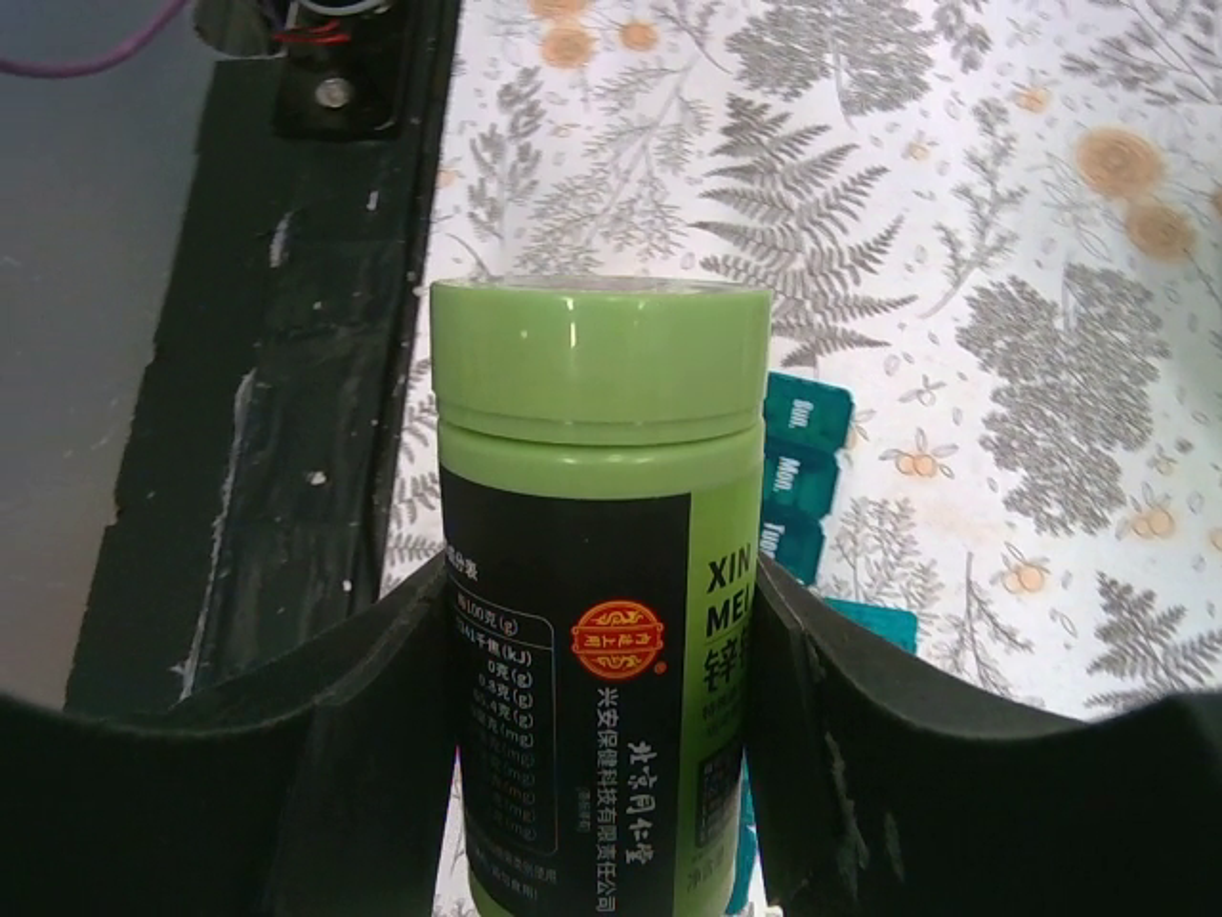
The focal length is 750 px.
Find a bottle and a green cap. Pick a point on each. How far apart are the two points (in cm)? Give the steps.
Bottle: pixel (600, 400), depth ≈ 9.0 cm
Green cap: pixel (596, 362), depth ≈ 8.8 cm
Offset in the image plane ≈ 0.4 cm
Depth offset = 9.0 - 8.8 = 0.2 cm
Straight-line distance = √(offset in the image plane² + depth offset²) = √(0.4² + 0.2²) = 0.4 cm
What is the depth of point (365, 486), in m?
0.34
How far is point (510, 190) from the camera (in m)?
0.38
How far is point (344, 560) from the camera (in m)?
0.33
